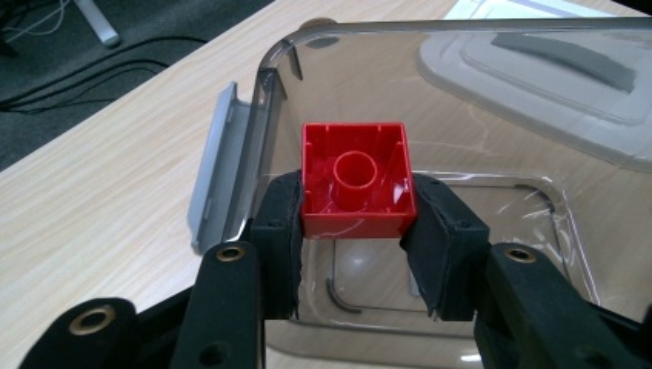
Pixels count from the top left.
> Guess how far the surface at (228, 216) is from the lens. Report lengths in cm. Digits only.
13.5
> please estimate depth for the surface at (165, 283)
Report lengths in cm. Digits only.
25.2
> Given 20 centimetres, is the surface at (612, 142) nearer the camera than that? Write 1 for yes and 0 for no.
0
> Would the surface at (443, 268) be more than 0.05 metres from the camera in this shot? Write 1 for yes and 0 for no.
1
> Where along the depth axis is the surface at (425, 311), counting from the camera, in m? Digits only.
0.230
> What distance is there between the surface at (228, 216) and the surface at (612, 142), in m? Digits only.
0.313
